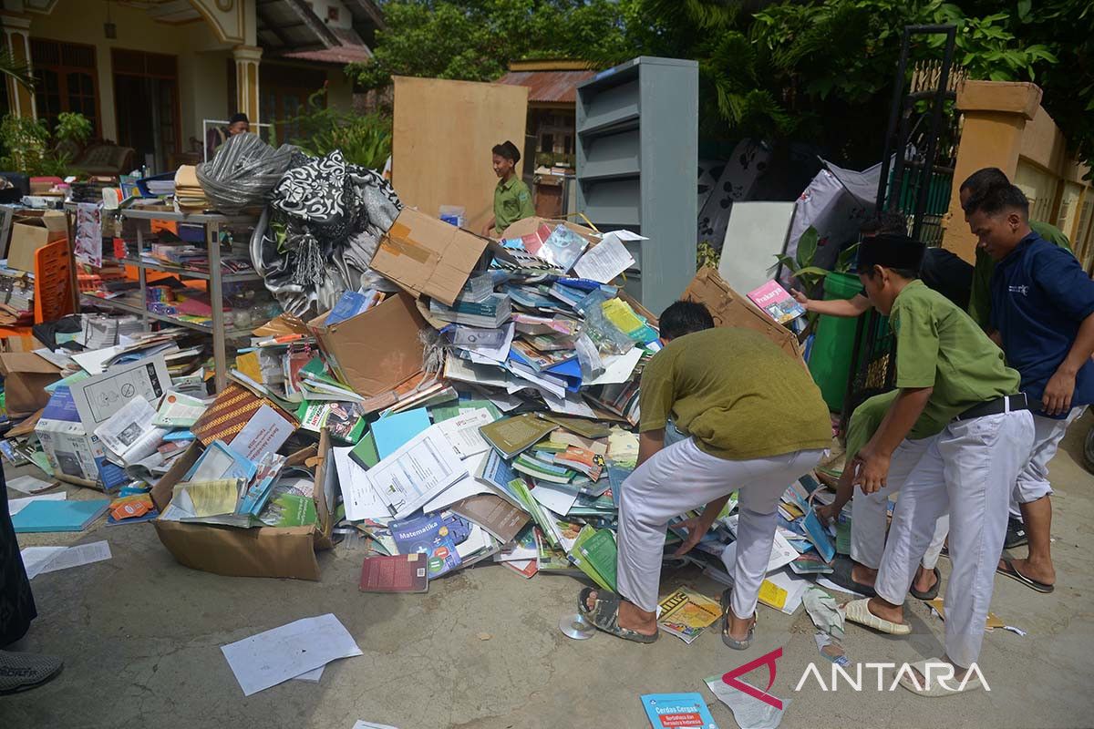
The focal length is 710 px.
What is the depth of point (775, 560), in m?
3.36
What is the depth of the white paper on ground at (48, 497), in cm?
385.7
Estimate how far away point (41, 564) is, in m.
3.32
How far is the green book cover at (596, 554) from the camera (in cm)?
323.2
